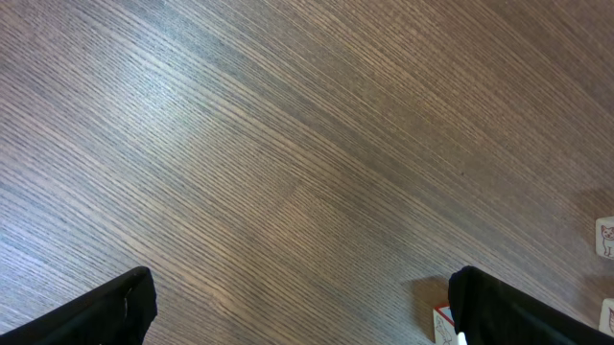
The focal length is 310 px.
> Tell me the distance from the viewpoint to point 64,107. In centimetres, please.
18.1 centimetres.
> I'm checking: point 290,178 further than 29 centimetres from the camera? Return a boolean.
False
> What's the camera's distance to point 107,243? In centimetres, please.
19.0 centimetres.
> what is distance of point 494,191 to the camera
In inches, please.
8.9 inches.
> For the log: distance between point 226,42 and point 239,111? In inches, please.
1.7 inches.
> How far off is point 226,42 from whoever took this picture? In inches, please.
7.6 inches.
